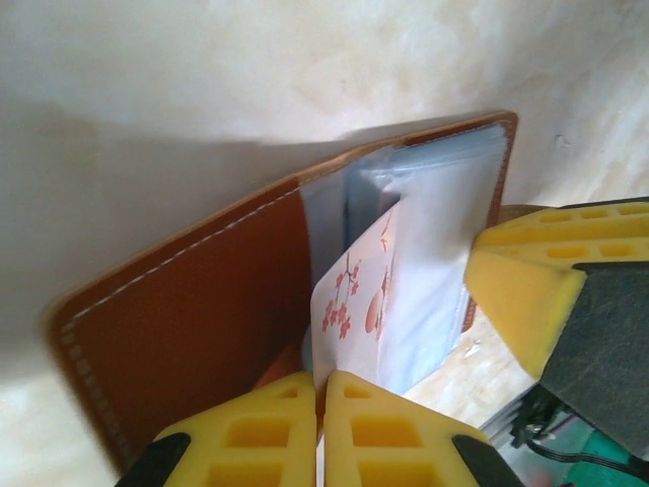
Query: What depth would a depth sensor at the camera report for the surface at [110, 385]?
Result: around 9.2cm
Query: Find the distance between the card at [355, 294] and the camera.
Result: around 9.9cm
Query: Which is closest to the camera between the surface at [562, 100] and the surface at [145, 66]?
Result: the surface at [145, 66]
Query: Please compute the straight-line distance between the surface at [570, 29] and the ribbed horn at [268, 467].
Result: no ribbed horn in view
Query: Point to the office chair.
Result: office chair not visible
